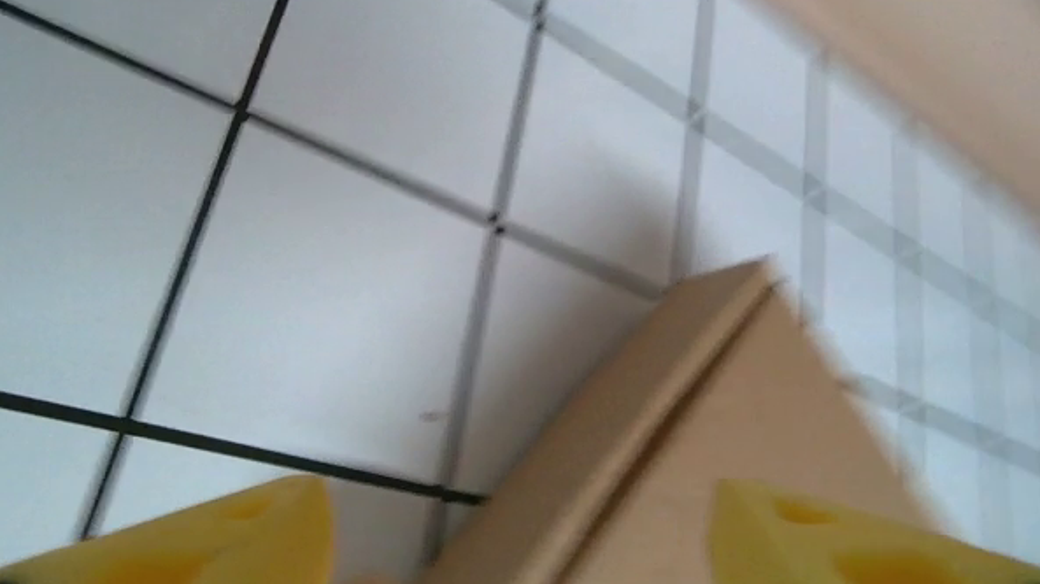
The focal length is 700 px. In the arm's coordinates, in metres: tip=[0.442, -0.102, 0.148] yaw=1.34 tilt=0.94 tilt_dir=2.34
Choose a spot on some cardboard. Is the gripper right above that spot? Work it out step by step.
Cardboard: at (495, 574)
Where the gripper would land: (238, 484)
Offset right in the image ≈ 0.059 m
Offset up in the image ≈ -0.024 m
Image right, in the arm's axes = (cos(yaw), sin(yaw)) = (cos(1.34), sin(1.34)) = (0.229, 0.973)
Image up, in the arm's axes = (-sin(yaw), cos(yaw)) = (-0.973, 0.229)
Move = offset right * image right + offset up * image up = 0.059 * (0.229, 0.973) + (-0.024) * (-0.973, 0.229) = (0.037, 0.052) m
New position = tip + move = (0.442, -0.102) + (0.037, 0.052) = (0.479, -0.050) m
Length of the move = sqrt(0.037^2 + 0.052^2) = 0.064 m
Lined up (within 0.02 m)? 0.064 >= 0.02, so no
